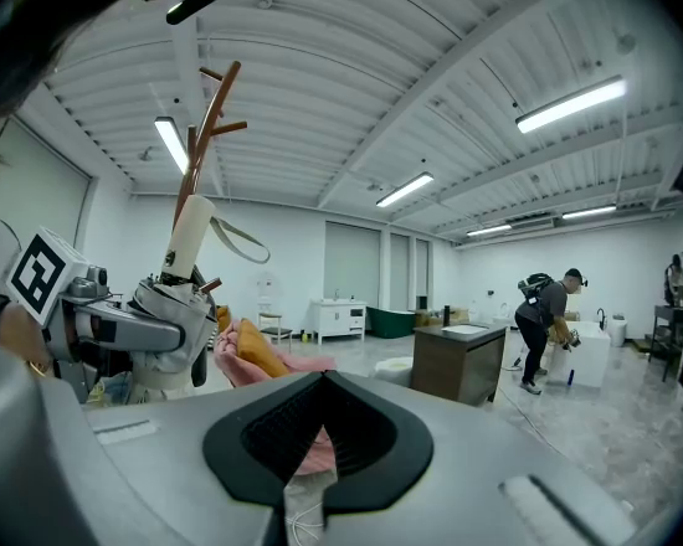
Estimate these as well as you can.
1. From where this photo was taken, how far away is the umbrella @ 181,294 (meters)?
0.139
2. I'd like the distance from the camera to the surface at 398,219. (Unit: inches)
159.8
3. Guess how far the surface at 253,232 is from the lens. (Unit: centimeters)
314.8
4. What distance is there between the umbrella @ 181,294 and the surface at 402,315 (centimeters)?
401.7
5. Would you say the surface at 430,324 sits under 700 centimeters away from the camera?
Yes.
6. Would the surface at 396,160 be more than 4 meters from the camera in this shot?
No.
